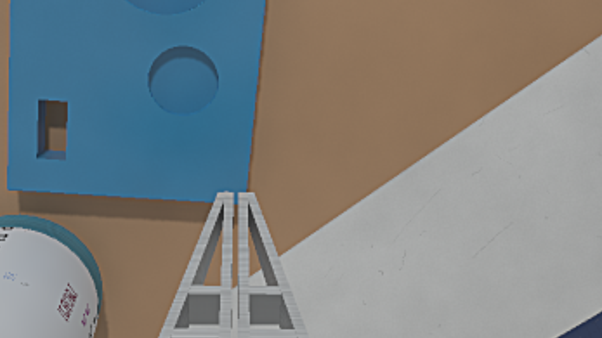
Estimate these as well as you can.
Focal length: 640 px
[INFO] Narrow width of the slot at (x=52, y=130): 1.1 centimeters
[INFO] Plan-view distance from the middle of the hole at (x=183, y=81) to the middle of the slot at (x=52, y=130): 5.2 centimeters
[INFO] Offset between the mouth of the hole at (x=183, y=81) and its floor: 0.5 centimeters
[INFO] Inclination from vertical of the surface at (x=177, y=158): 90°
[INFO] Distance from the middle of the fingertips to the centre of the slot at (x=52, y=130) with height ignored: 6.0 centimeters
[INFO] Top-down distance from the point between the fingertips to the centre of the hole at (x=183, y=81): 1.4 centimeters
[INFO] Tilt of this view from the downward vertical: 18°
